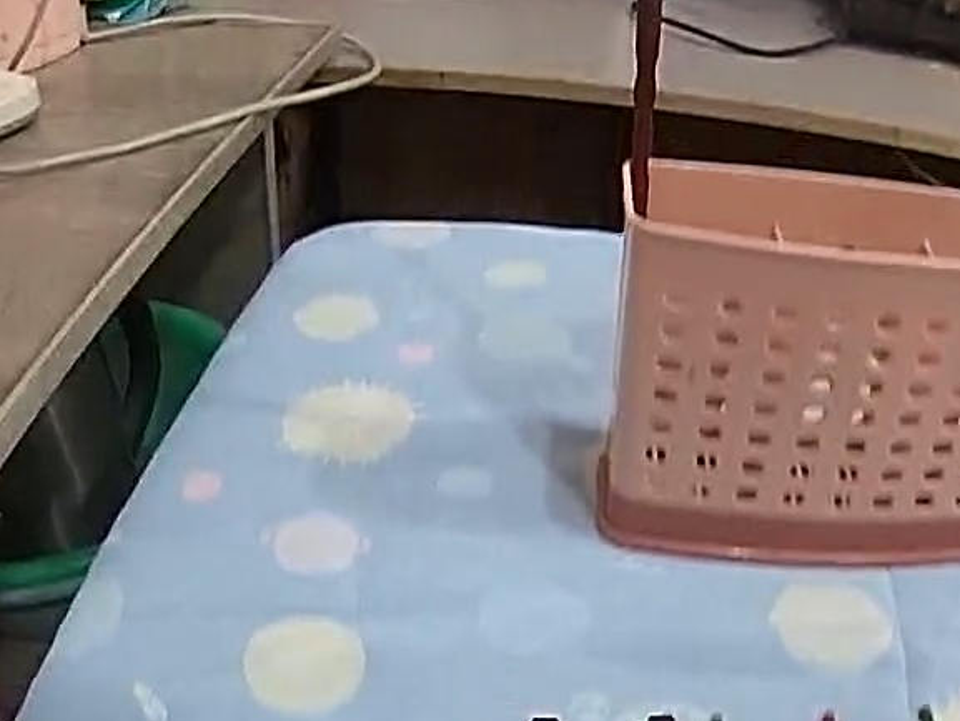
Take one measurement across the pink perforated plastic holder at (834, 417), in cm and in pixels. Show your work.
Physical size: about 15.9 cm
Edge pixels: (824, 561), (864, 180)
Apparent size = sqrt((864 - 824)^2 + (561 - 180)^2) = 383 px
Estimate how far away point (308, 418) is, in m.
0.474
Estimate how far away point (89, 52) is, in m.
0.674
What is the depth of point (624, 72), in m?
0.775
